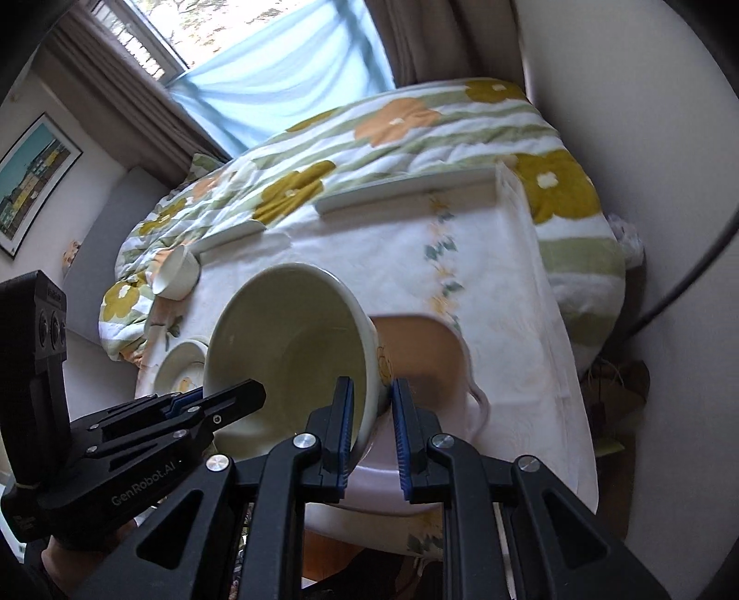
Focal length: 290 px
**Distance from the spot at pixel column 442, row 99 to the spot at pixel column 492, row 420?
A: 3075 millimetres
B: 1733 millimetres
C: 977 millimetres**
C: 977 millimetres

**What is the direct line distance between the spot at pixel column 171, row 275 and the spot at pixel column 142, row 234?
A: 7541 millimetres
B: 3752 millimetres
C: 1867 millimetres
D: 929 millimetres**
D: 929 millimetres

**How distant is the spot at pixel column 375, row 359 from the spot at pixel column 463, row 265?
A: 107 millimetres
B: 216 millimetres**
B: 216 millimetres

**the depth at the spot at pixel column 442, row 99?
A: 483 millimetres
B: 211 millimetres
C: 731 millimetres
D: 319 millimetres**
C: 731 millimetres

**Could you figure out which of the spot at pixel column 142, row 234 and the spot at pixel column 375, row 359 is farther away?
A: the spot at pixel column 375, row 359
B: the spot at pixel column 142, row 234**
B: the spot at pixel column 142, row 234

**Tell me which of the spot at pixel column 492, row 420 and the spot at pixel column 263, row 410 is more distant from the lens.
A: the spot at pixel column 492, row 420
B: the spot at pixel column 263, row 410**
A: the spot at pixel column 492, row 420

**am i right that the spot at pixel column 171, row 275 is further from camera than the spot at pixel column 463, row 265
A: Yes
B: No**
A: Yes

